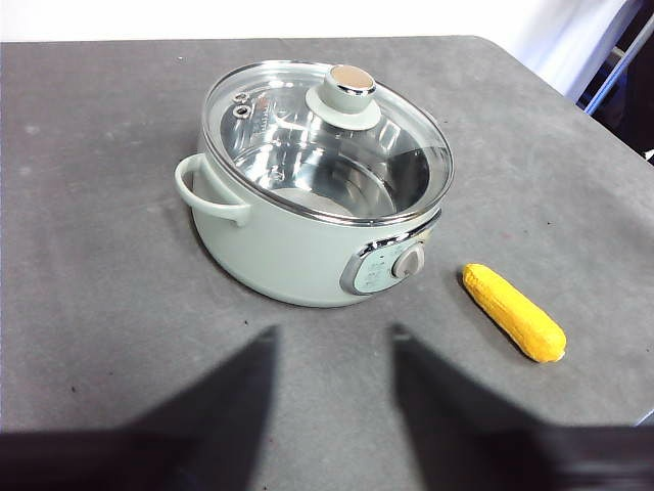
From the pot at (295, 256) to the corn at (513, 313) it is 9.7 in.
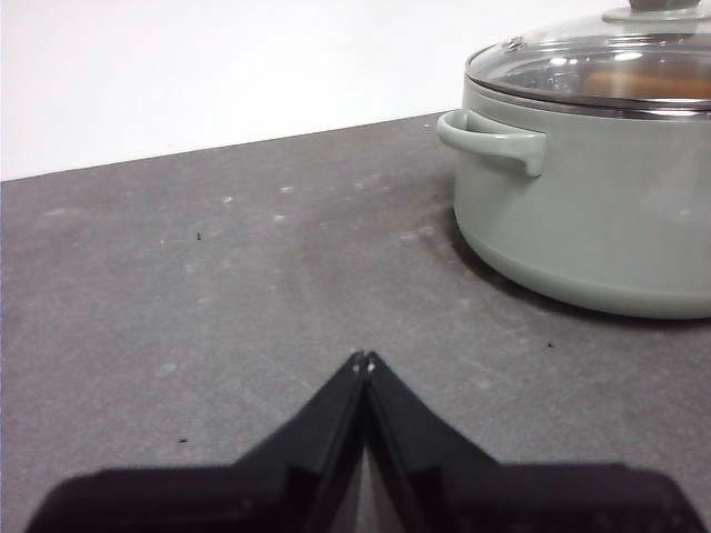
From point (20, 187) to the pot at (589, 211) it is 26.3 in.
